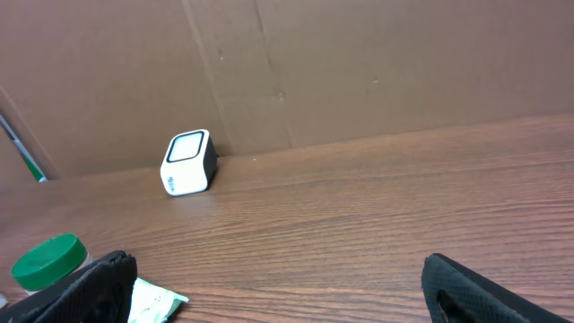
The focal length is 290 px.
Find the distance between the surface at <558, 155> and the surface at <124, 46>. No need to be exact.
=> 0.82 metres
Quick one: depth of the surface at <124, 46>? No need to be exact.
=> 0.64 metres
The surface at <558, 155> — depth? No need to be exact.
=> 0.41 metres
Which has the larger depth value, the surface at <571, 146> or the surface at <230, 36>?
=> The surface at <230, 36>
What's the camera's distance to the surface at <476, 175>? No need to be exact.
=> 0.41 metres
